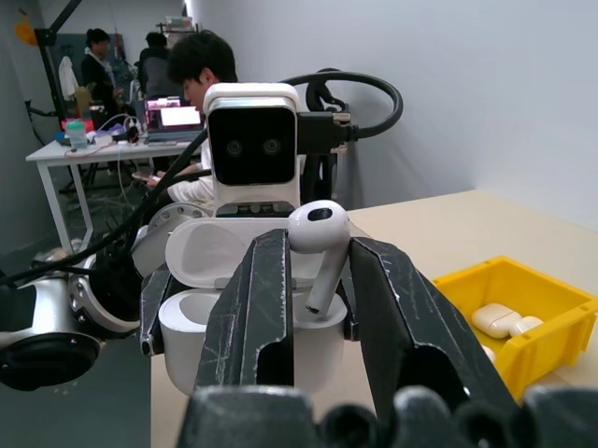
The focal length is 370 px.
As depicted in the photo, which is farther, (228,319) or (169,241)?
(169,241)

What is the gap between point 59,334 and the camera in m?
0.257

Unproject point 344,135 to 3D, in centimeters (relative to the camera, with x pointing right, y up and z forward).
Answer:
(2.7, 4.8, 19.9)

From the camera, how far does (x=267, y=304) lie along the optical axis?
6.4 cm

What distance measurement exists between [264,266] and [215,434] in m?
0.035

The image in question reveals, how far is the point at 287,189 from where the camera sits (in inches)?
7.01

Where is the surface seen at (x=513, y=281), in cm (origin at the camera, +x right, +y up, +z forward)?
(24.9, -6.6, 41.4)

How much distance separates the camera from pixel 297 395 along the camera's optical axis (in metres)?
0.047

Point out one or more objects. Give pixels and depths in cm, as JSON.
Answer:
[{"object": "single earbud", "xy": [315, 245], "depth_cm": 9.6}, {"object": "open white case", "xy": [184, 342], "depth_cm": 10.5}]

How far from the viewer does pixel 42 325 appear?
0.255m

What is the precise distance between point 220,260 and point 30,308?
0.212 m

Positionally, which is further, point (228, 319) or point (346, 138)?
point (346, 138)

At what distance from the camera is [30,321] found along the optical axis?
0.254 metres

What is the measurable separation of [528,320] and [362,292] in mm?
387

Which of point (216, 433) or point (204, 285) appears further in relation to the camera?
point (204, 285)

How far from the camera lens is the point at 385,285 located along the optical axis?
70mm

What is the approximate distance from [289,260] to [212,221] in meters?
0.056

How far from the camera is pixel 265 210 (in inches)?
6.97
